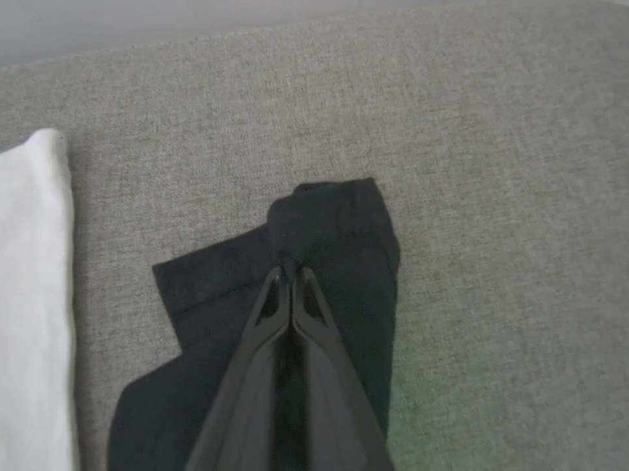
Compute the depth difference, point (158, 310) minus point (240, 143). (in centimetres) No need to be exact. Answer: -2
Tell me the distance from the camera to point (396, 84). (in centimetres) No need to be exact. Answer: 15
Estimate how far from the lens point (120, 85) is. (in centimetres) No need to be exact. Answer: 14
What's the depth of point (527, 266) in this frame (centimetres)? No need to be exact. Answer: 13
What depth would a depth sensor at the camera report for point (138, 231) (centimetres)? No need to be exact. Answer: 12
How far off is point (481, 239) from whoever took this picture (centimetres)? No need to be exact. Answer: 13
